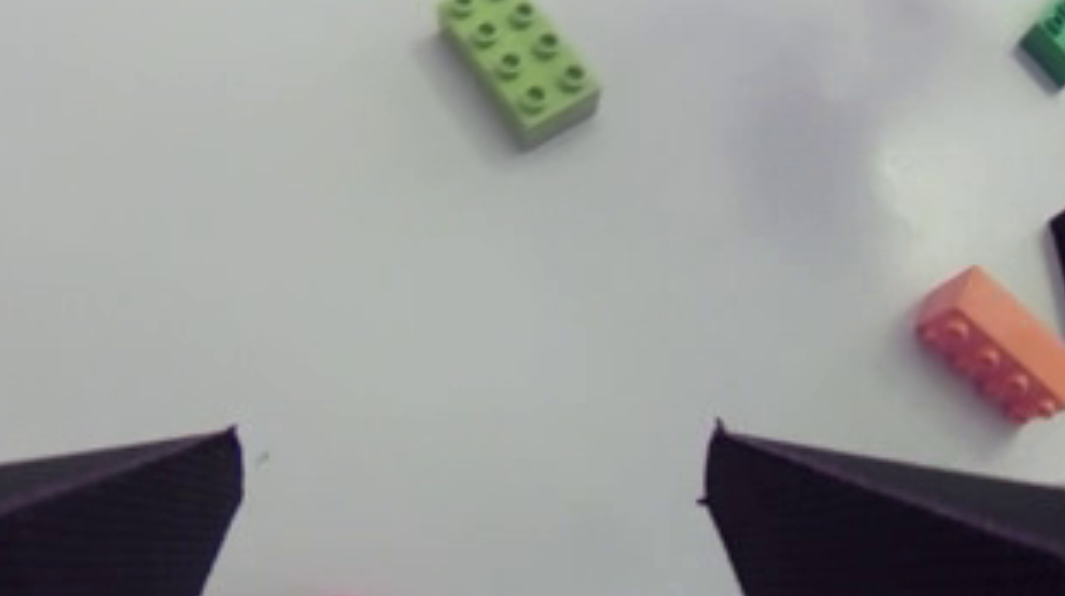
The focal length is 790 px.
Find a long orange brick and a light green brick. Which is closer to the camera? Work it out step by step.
Long orange brick: at (1004, 353), depth ≈ 21.9 cm
Light green brick: at (539, 80), depth ≈ 26.9 cm
Comparison: 21.9 < 26.9
Closer: long orange brick
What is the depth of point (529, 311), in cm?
26.2
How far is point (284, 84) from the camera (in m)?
0.296
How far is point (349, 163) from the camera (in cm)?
28.3
